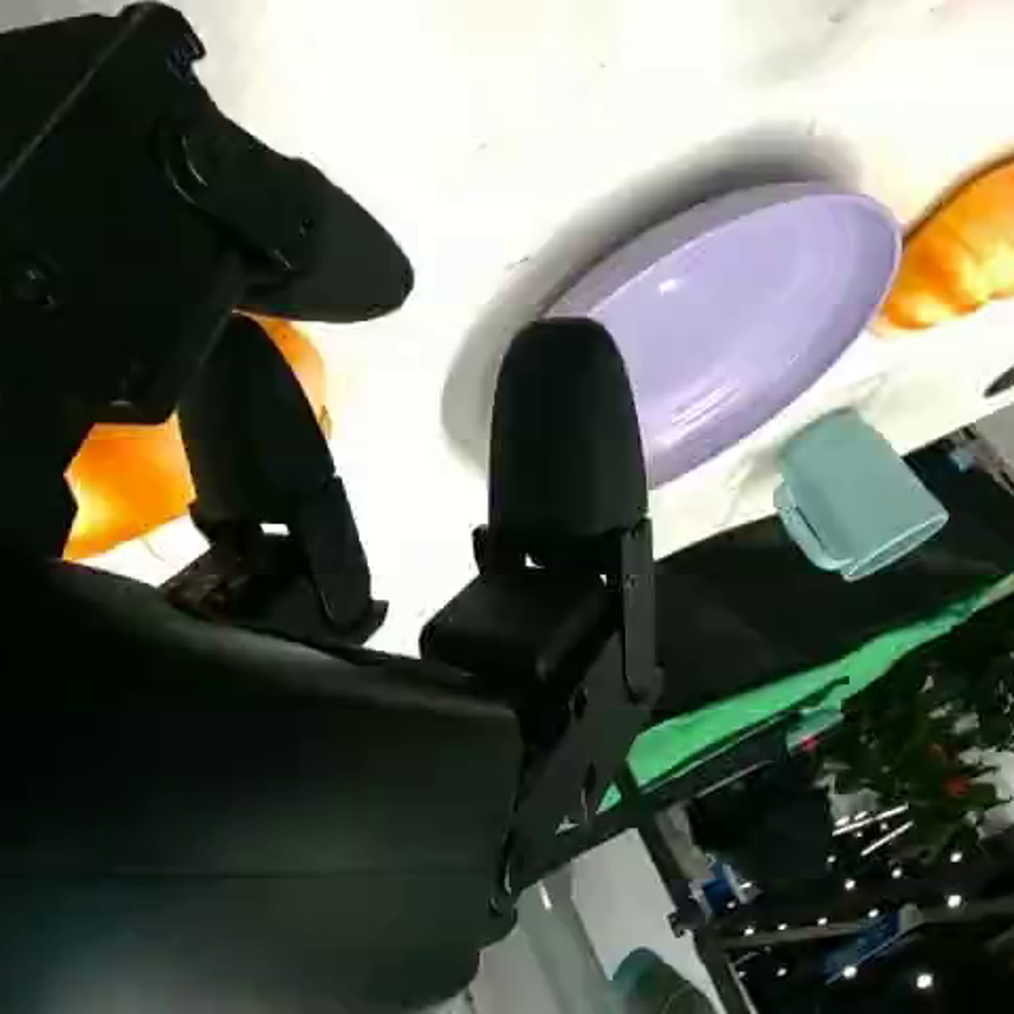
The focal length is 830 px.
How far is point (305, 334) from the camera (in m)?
0.24
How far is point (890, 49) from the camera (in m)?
0.27
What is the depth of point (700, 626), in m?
0.97
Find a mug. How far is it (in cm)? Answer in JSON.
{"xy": [854, 505], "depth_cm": 52.7}
